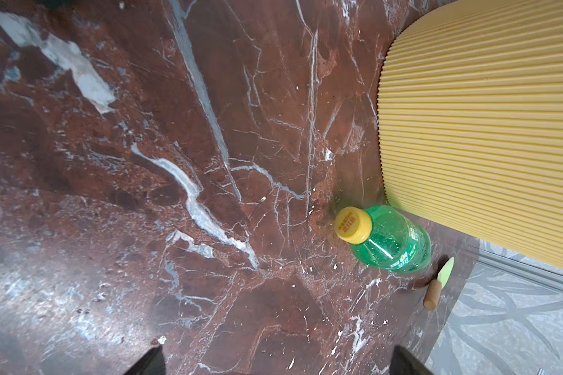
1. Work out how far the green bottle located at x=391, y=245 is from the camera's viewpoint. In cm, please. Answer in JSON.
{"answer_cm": 25}
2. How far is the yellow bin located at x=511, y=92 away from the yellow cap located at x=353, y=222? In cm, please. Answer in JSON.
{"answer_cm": 14}
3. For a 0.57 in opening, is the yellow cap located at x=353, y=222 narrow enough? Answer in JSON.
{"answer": false}
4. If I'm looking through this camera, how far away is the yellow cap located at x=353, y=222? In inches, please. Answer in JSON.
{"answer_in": 9}
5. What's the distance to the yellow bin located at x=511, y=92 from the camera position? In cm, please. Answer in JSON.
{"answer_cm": 18}
